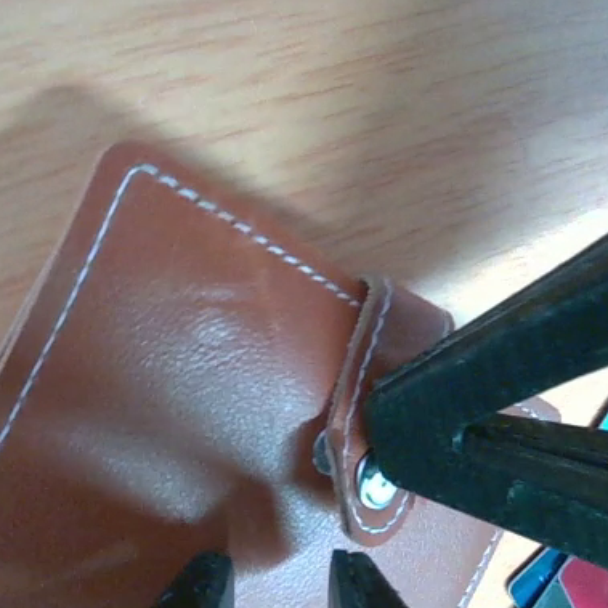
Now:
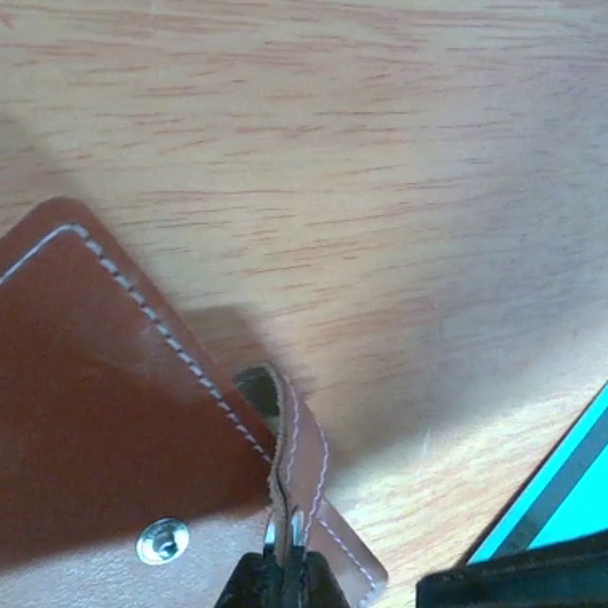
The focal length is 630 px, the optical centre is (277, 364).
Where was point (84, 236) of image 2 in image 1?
moved
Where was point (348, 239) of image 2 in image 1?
[398, 47]
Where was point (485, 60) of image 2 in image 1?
out of view
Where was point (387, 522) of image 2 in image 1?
hidden
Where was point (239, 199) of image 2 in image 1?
[258, 8]
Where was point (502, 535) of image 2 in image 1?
out of view
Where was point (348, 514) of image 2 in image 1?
hidden
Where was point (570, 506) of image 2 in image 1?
out of view
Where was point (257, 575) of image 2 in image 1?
on the gripper
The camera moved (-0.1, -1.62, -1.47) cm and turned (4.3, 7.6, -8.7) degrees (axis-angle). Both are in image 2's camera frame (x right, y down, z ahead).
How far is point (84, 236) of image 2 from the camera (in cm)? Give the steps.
Same point in image 1: it moved, so can't triangulate
Depth ≈ 7.9 cm
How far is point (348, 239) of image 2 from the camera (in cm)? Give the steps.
Same point in image 1: (398, 47)
Lens distortion: small
Corrected for the turn = (398, 47) rotated by (-4.3, -7.6, 8.7) degrees = (351, 124)
Shift in y = 124 − 239 = -115 px
Pixels from centre = 124 − 364 = -240 px
Depth = (focal length × move down − pixels from centre × move ahead) ÷ shift = (630 × (-1.62) − (-240) × (-1.47)) ÷ (-115) = (-1020.6 − 352.8) ÷ (-115) = -1373.4 ÷ (-115) = 11.9 cm
